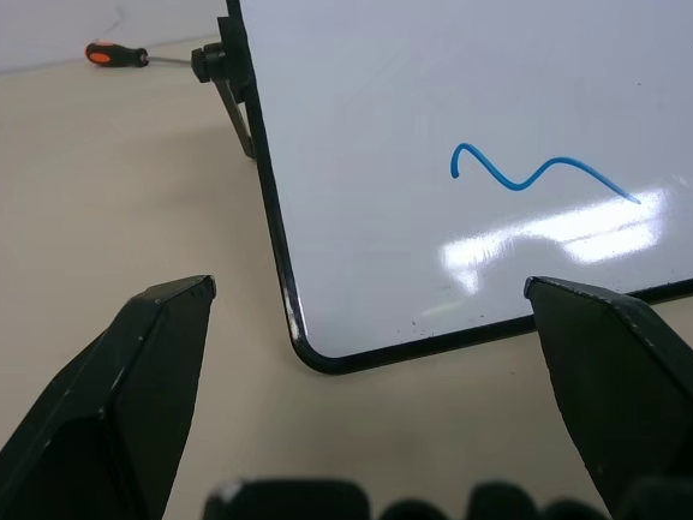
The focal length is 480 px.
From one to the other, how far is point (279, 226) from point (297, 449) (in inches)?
2.81

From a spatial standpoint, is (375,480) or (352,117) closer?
(375,480)

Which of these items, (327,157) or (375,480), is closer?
(375,480)

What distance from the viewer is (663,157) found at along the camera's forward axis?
17.1 cm

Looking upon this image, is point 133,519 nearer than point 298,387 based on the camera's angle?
Yes

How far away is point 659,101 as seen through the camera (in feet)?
0.58

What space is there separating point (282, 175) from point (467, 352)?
8.7 cm

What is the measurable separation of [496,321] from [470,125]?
7.2cm

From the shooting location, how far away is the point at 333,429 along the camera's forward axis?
14.4cm

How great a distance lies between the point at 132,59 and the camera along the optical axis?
401mm

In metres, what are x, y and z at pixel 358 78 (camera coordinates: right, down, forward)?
(0.004, -0.069, 0.177)

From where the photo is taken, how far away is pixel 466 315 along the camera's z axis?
15.3cm

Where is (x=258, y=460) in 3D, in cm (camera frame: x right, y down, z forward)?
(-2.6, 5.8, 13.7)

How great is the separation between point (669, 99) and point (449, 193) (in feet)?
0.31

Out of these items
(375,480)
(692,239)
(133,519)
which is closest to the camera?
(133,519)

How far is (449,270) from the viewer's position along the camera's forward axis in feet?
0.52

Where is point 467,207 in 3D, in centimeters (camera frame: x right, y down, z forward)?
(4.2, -1.8, 16.4)

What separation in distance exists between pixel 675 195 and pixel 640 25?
73mm

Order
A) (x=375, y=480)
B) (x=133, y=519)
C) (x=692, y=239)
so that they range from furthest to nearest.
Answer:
1. (x=692, y=239)
2. (x=375, y=480)
3. (x=133, y=519)

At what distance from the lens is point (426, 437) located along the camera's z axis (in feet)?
0.45

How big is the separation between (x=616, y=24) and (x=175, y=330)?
0.20 meters

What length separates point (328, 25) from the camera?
0.18m

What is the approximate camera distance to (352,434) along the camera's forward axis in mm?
143
